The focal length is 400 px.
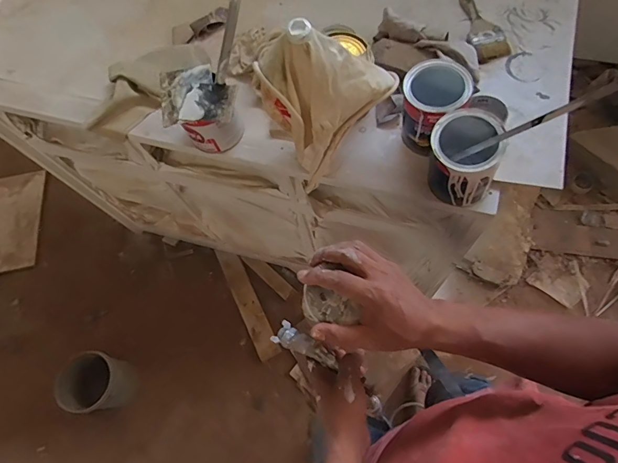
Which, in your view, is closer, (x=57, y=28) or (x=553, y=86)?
(x=553, y=86)

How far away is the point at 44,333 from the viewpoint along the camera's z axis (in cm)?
165.9

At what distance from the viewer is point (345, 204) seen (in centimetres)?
92.3

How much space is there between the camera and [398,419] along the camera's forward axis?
49.57 inches

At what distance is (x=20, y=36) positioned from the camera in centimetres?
98.4

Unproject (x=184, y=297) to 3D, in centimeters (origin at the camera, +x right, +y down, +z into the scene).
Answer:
(-49.4, 26.4, 163.1)

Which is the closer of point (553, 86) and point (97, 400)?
point (553, 86)

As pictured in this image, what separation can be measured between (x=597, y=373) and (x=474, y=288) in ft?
3.767

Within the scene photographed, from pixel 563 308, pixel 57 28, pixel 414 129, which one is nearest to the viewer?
pixel 414 129

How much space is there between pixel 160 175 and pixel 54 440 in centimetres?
110.4

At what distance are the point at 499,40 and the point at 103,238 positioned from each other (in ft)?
5.318

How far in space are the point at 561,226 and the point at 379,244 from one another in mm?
944

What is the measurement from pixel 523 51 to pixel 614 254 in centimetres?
110.4

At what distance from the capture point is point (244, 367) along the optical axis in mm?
1492

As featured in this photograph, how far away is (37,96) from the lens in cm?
91.0

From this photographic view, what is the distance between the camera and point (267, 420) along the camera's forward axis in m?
1.411

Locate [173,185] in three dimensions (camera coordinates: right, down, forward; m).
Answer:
(-0.359, -0.123, 1.096)

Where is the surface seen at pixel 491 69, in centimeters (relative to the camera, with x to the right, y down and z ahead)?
(36.3, -32.3, 77.3)

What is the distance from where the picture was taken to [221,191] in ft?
3.540

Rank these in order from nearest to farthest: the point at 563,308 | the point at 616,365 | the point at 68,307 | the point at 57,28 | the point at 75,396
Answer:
the point at 616,365 < the point at 57,28 < the point at 75,396 < the point at 563,308 < the point at 68,307

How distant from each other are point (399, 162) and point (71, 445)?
1.522 metres

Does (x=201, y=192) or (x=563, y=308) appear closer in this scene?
(x=201, y=192)

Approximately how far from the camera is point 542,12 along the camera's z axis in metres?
0.814
